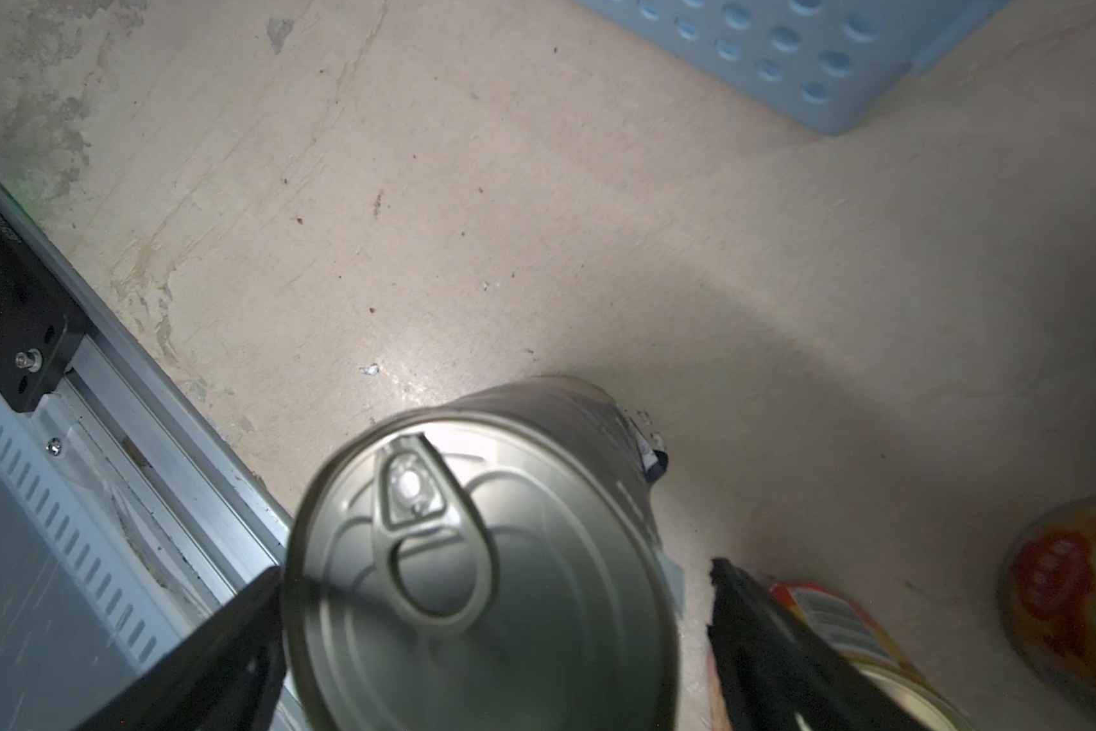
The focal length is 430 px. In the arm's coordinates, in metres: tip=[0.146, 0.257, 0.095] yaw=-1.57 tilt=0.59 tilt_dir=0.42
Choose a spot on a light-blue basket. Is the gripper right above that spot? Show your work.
Light-blue basket: pixel (812, 38)
Spot straight below the gripper: (506, 595)
Gap right in the picture ≈ 0.076 m
Gap up in the picture ≈ 0.132 m
Picture right, in the arm's axes = (cos(yaw), sin(yaw)) = (cos(-1.57), sin(-1.57)) = (0.001, -1.000)
Picture up, in the arm's axes = (-sin(yaw), cos(yaw)) = (1.000, 0.001)
Move = gap right × picture right + gap up × picture up = 0.076 × (0.001, -1.000) + 0.132 × (1.000, 0.001) = (0.132, -0.076) m
New position = tip + move = (0.146, 0.257) + (0.132, -0.076) = (0.278, 0.181) m
Length of the move = √(0.132² + (-0.076)²) = 0.152 m
Lined up (within 0.02 m)? 0.152 ≥ 0.02, so no
